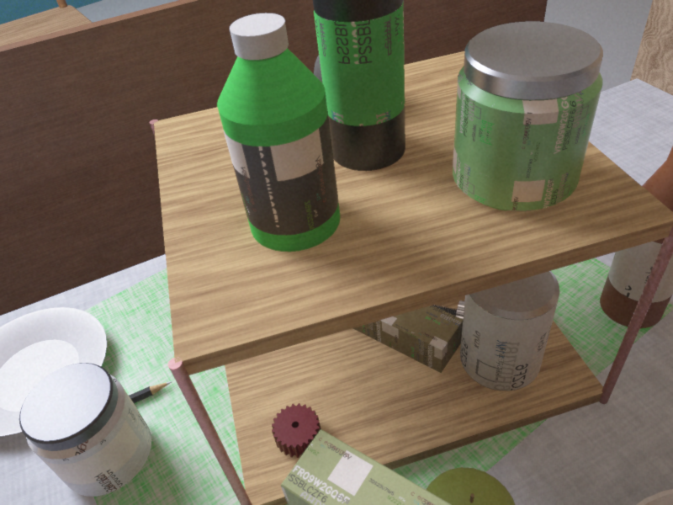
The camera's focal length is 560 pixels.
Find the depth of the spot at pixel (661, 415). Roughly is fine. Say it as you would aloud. fifty centimetres
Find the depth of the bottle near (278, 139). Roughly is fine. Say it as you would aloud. thirty-two centimetres
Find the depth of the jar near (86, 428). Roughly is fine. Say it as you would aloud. forty-four centimetres
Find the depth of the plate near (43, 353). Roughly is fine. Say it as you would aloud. sixty-one centimetres
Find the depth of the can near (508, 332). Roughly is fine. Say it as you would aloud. forty-five centimetres
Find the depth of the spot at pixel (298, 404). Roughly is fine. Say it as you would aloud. fifty centimetres
